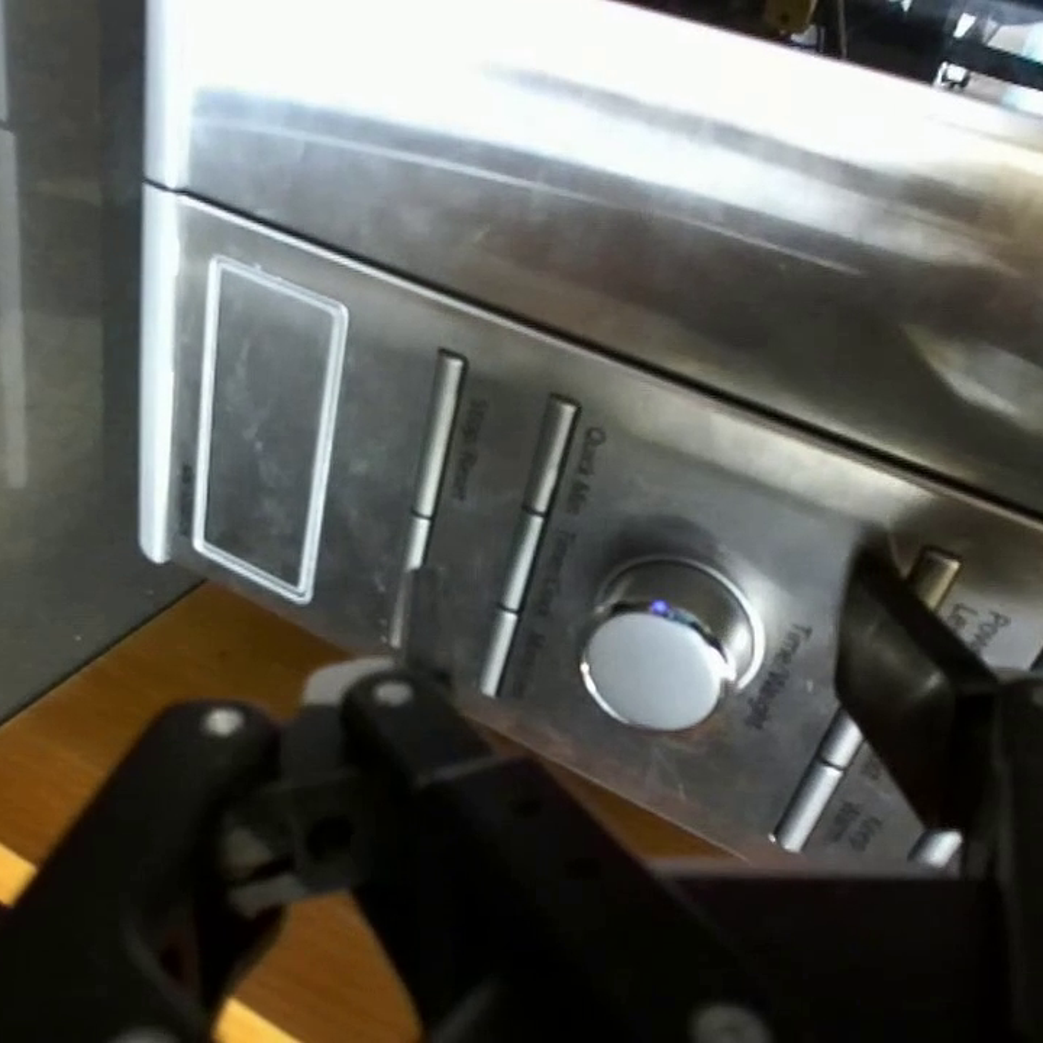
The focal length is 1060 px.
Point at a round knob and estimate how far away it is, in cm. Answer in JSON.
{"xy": [669, 654], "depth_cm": 17.1}
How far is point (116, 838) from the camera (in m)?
0.10
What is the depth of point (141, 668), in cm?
28.0
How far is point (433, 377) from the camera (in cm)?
19.0
